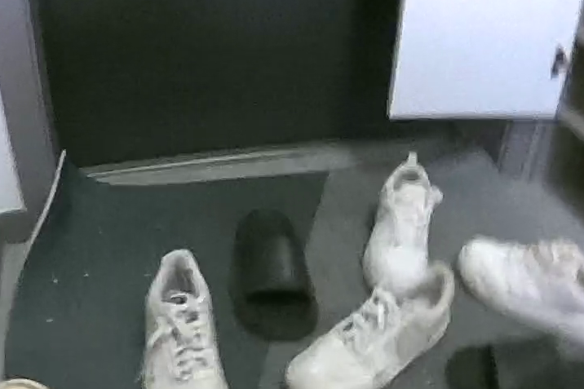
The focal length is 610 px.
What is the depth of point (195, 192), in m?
1.15
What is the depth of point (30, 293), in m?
0.93
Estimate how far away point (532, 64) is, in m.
1.02
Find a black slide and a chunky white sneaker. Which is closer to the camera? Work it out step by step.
Black slide: at (275, 301), depth ~ 90.9 cm
Chunky white sneaker: at (184, 382), depth ~ 74.0 cm
Compare the depths: 74.0 < 90.9
Closer: chunky white sneaker
